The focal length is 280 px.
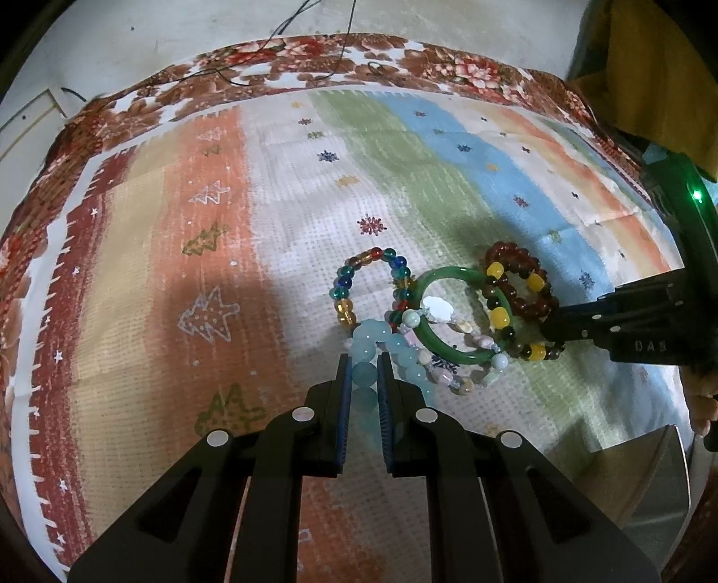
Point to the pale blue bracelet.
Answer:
(364, 374)

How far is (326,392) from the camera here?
93 millimetres

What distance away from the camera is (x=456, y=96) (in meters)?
0.489

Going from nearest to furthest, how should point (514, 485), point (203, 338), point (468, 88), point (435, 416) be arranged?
point (514, 485), point (435, 416), point (203, 338), point (468, 88)

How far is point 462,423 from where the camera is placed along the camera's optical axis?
0.136 metres

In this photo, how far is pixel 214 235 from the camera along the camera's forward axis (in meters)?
0.191

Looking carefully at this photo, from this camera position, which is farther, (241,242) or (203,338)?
(241,242)

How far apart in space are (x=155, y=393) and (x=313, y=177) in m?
0.222

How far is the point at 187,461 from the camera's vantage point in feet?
0.173

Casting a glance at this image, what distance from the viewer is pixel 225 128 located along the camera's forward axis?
297mm

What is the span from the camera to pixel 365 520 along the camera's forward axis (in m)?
0.103

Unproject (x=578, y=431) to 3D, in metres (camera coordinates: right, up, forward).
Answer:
(0.152, -0.096, 0.133)

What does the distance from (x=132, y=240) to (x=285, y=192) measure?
155 mm

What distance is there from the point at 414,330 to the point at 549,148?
52.8cm

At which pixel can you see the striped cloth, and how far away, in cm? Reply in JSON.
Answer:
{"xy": [278, 233], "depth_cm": 19.8}

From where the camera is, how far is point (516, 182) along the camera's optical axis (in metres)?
0.289

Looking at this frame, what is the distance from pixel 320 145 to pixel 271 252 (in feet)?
0.556

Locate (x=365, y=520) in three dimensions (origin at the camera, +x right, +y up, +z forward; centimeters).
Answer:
(0.1, -11.1, 10.2)

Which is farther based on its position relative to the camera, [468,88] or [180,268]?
[468,88]
